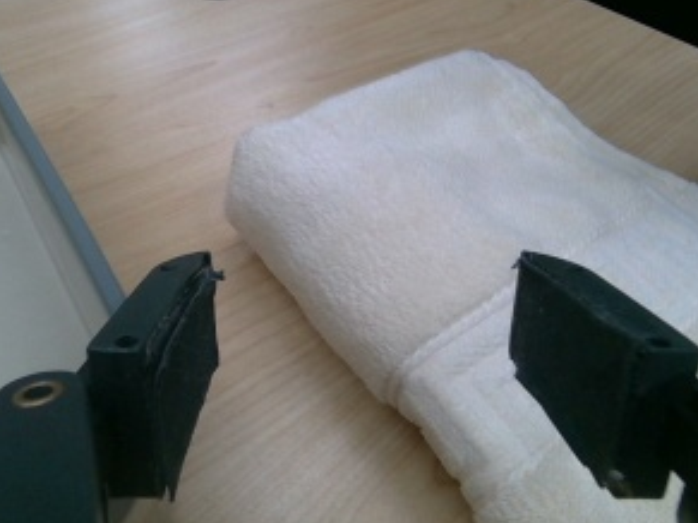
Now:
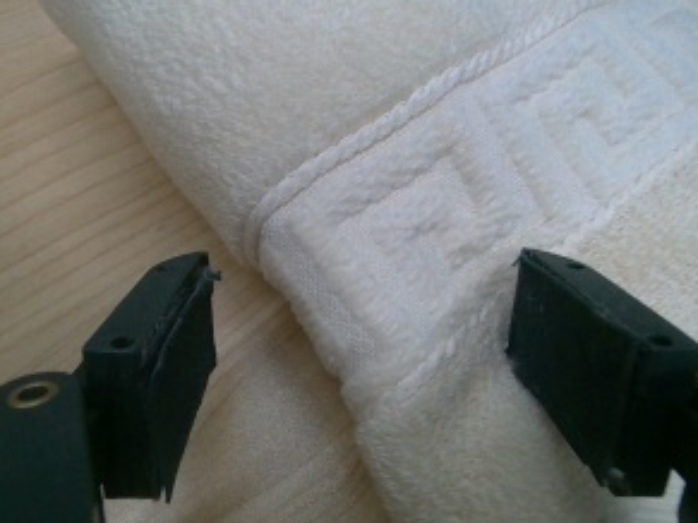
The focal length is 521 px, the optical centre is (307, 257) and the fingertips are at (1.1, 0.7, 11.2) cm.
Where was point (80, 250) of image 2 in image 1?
[254, 390]
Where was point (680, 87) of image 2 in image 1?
[663, 293]
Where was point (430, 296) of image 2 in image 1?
[516, 425]
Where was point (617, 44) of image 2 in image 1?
[619, 263]
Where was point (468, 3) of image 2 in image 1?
[522, 240]
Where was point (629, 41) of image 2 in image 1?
[627, 261]
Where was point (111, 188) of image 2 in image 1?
[270, 344]
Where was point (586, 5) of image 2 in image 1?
[597, 236]
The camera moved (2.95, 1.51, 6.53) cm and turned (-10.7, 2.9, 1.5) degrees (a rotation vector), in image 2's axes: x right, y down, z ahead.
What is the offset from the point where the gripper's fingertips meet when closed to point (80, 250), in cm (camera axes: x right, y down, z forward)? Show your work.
Match in image 1: (254, 390)
Lens distortion: small
Corrected for the turn = (254, 390) rotated by (10.7, -2.9, -1.5) degrees = (231, 292)
Disparity in x = 231 - 80 = 151 px
Pixels from centre = 231 - 307 = -76 px
Depth = (focal length · move right - pixels from centre · move ahead) / disparity = (521 · 2.95 - (-76) · 6.53) / 151 = (1536.95 - (-496.28)) / 151 = 2033.23 / 151 = 13.5 cm
Right of the camera = (x - centre x) · depth / focal length = (80 - 307) · 13.5 / 521 = -5.9 cm
Down from the camera = (y - centre y) · depth / focal length = (250 - 257) · 13.5 / 521 = -0.2 cm
From the fingertips = (right, down, depth) - fingertips = (-5.9, -0.2, 13.5) - (1.1, 0.7, 11.2) = (-7.0, -0.9, 2.3) cm
Would the fingertips close on that exact spot? no
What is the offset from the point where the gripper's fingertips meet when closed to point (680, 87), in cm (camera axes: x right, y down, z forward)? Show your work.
Match in image 1: (663, 293)
Lens distortion: small
Corrected for the turn = (663, 293) rotated by (10.7, -2.9, -1.5) degrees = (627, 187)
Disparity in y = 187 - 87 = 100 px
Pixels from centre = 187 - 257 = -70 px
Depth = (focal length · move down - pixels from centre · move ahead) / disparity = (521 · 1.51 - (-70) · 6.53) / 100 = (786.71 - (-457.1)) / 100 = 1243.81 / 100 = 12.4 cm
Right of the camera = (x - centre x) · depth / focal length = (680 - 307) · 12.4 / 521 = 8.9 cm
Down from the camera = (y - centre y) · depth / focal length = (87 - 257) · 12.4 / 521 = -4.0 cm
From the fingertips = (right, down, depth) - fingertips = (8.9, -4.0, 12.4) - (1.1, 0.7, 11.2) = (7.8, -4.7, 1.2) cm
Would the fingertips close on that exact spot? no
